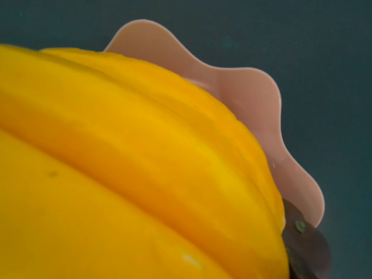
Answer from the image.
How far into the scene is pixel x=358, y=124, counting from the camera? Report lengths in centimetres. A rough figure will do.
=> Looks like 22 cm.
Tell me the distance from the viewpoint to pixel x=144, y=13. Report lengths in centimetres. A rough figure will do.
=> Somewhere near 22 cm.
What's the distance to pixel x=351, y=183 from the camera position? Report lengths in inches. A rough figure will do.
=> I'd say 8 in.
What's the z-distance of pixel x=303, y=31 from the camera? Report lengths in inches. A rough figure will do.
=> The camera is 9 in from pixel x=303, y=31.
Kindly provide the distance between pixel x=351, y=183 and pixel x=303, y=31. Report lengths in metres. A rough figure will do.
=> My estimate is 0.18 m.
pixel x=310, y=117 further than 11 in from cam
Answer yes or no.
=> no
